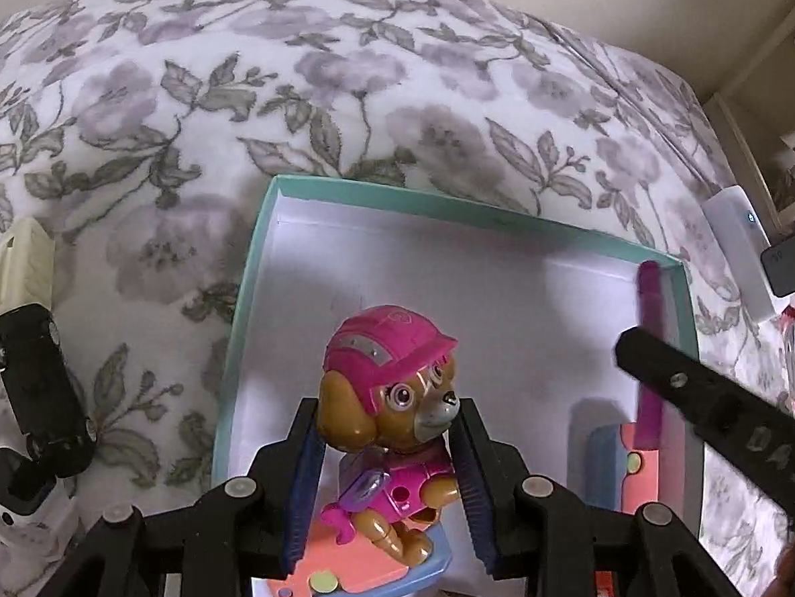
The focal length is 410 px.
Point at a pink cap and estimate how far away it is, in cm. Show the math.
Location: (386, 342)
Endpoints: (350, 383), (419, 314)
Size in the image = sqrt((419 - 350)^2 + (383 - 314)^2) = 98 px
True size: about 2.4 cm
Distance = focal length * true size / size in the image = 410 * 2.4 / 98 = 10.0 cm
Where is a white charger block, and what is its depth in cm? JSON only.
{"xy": [729, 214], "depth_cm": 24.2}
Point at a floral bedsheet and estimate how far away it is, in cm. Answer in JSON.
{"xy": [137, 117], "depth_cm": 19.6}
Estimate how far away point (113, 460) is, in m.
0.14
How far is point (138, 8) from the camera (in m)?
0.23
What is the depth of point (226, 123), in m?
0.20
